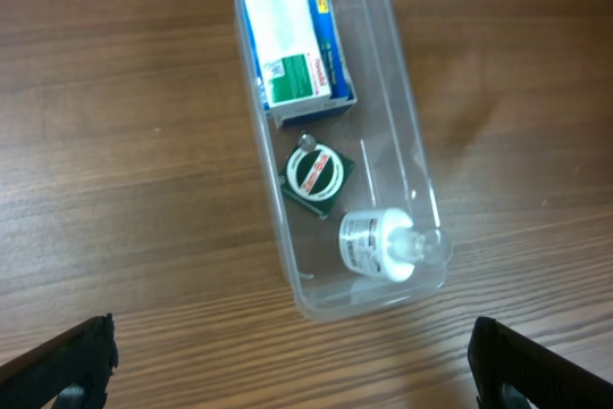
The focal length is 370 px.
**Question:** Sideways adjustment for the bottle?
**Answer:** I need to move sideways to line up with the bottle, and the move is 71 mm right.

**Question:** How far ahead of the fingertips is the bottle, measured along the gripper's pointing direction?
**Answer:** Measured along the approach axis, the fingertips are short of the bottle by 181 mm.

